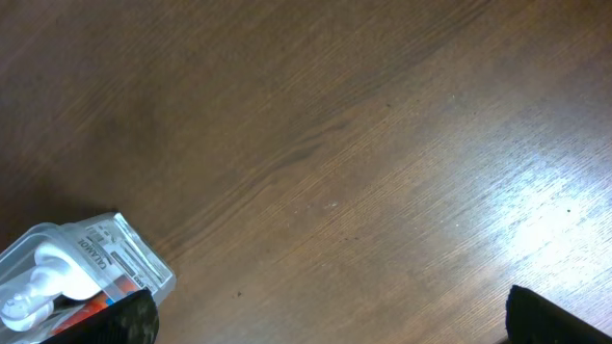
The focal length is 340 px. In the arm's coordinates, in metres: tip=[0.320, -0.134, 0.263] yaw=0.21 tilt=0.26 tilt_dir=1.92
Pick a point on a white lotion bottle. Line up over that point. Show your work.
White lotion bottle: pixel (23, 297)
Spot straight below the gripper: (330, 176)
Offset right in the picture ≈ -0.239 m
Offset up in the picture ≈ -0.082 m
Picture right, in the arm's axes = (cos(yaw), sin(yaw)) = (cos(0.21), sin(0.21)) = (0.978, 0.208)
Picture up, in the arm's axes = (-sin(yaw), cos(yaw)) = (-0.208, 0.978)
Move = offset right × picture right + offset up × picture up = -0.239 × (0.978, 0.208) + (-0.082) × (-0.208, 0.978) = (-0.217, -0.130) m
Target = tip + move = (0.320, -0.134) + (-0.217, -0.130) = (0.103, -0.264) m
Distance to move = √((-0.217)² + (-0.130)²) = 0.253 m
Lined up already (within 0.02 m)? 0.253 ≥ 0.02, so no
